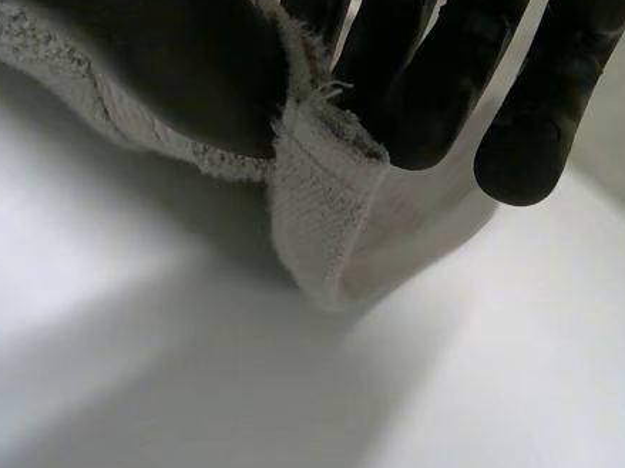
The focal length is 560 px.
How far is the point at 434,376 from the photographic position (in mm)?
305

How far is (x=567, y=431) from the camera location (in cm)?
31.7

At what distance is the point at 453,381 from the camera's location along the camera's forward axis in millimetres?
308

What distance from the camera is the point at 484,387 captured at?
31.5 cm

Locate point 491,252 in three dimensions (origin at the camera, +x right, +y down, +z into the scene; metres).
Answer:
(0.129, 0.013, 0.400)

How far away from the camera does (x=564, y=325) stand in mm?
380

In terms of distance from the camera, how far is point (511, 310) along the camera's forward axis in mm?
368

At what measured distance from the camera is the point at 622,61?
520 mm

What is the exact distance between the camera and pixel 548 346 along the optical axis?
35.9 cm

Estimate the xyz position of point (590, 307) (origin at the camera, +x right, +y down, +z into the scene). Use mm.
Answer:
(206, 55, 407)

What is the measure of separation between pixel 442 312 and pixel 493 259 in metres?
0.082

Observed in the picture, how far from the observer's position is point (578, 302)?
406 millimetres

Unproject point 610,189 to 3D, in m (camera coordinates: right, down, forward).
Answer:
(0.305, -0.045, 0.557)
